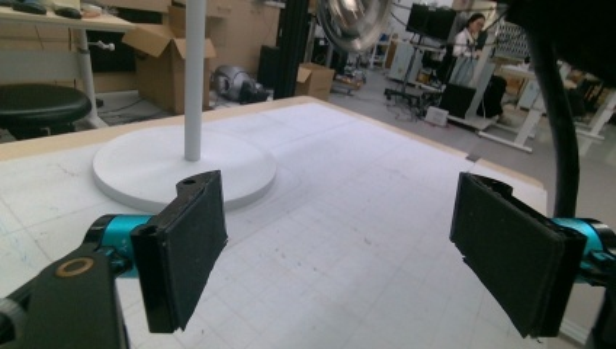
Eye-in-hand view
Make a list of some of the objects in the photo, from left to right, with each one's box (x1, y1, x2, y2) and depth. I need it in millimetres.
black round stool: [0, 84, 92, 140], 923 mm
white desk: [0, 97, 546, 349], 315 mm
white desk: [0, 7, 134, 128], 1493 mm
white round stand: [93, 127, 276, 214], 349 mm
brown cardboard box: [122, 25, 215, 113], 2017 mm
brown cardboard box: [295, 63, 334, 102], 2769 mm
white desk: [388, 39, 445, 84], 3988 mm
black computer monitor: [424, 9, 456, 42], 3494 mm
white desk: [447, 51, 495, 135], 3410 mm
black computer monitor: [475, 31, 488, 49], 3337 mm
white desk: [478, 65, 545, 153], 3189 mm

